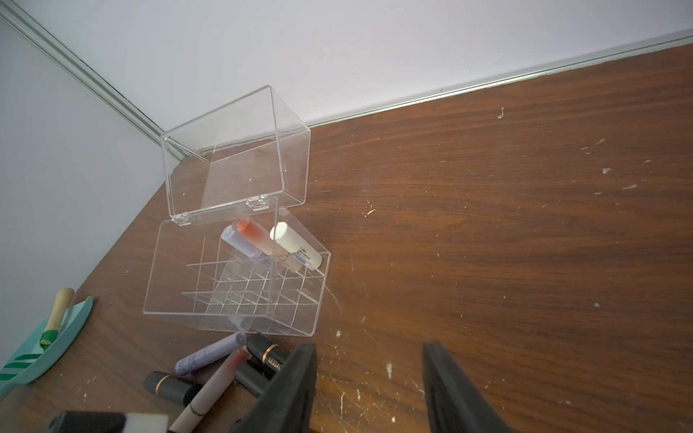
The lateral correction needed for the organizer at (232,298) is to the left.
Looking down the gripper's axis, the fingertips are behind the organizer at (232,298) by eighteen centimetres.
